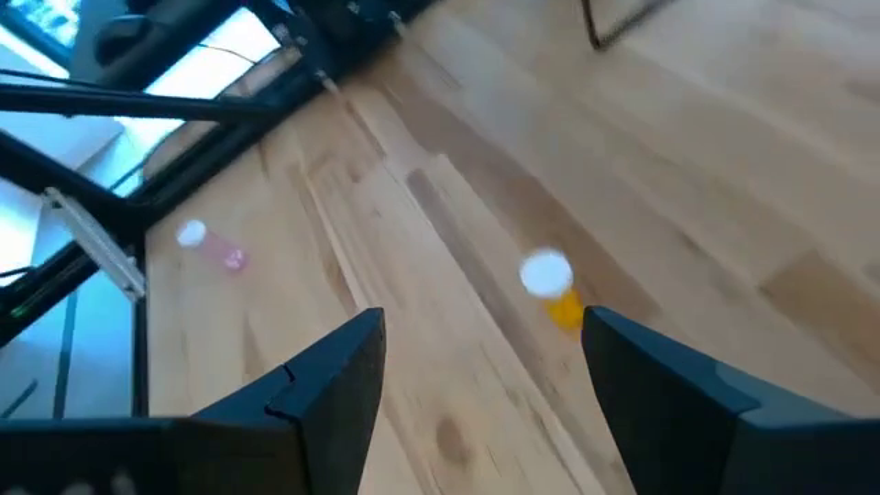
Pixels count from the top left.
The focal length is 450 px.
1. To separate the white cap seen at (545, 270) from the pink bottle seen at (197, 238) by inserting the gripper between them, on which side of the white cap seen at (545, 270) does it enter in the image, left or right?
Left.
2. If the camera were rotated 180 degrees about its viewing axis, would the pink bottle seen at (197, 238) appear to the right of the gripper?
Yes.
